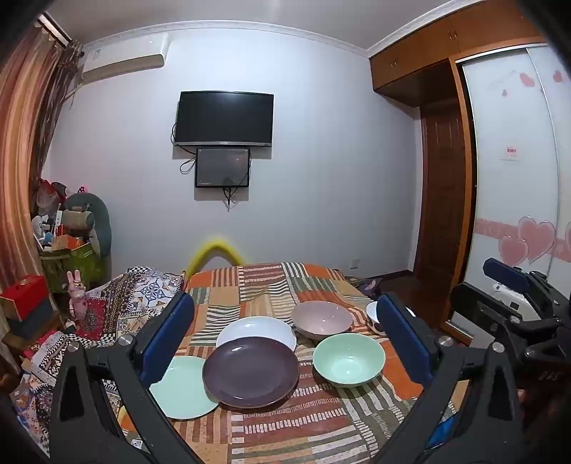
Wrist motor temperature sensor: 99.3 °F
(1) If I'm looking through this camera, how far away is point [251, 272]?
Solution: 97.4 cm
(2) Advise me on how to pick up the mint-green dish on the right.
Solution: Grip it gently by the rim and keep it level as you lift, taking care not to bump the dishes beside it.
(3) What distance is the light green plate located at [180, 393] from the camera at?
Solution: 31.3 cm
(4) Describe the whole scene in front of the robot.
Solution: Several round dishes in different colors sit on a striped, patterned cover in a room with pale walls. Two dark screens hang on the far wall below an air conditioner off to the left, and there is dark brown woodwork on the right. Black gripper parts frame the bottom of the view.
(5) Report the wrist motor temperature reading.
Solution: The wrist motor temperature is 99.3 °F.
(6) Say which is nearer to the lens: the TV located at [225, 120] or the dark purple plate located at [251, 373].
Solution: the dark purple plate
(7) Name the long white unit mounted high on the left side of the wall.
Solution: It is an air conditioner.
